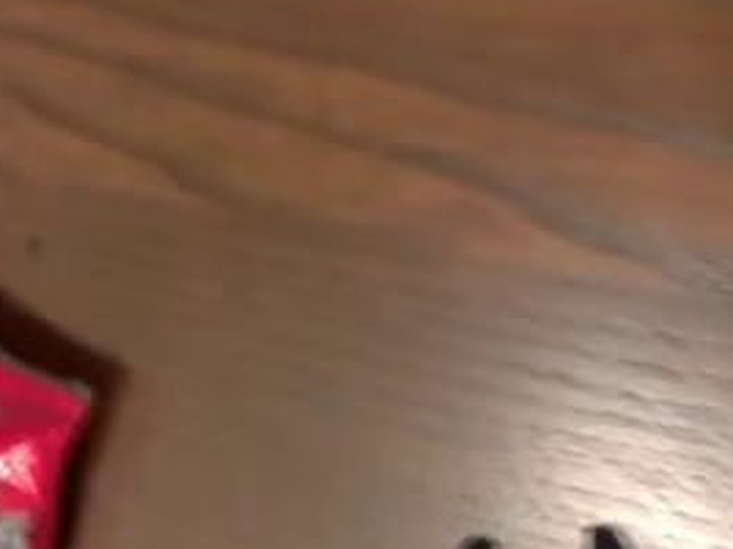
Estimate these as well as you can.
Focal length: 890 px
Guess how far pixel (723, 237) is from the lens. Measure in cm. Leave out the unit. 14.0
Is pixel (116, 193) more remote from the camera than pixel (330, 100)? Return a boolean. true
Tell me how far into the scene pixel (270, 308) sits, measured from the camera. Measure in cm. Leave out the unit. 19.9
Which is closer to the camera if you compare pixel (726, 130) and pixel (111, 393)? pixel (726, 130)
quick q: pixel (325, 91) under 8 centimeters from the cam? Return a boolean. false
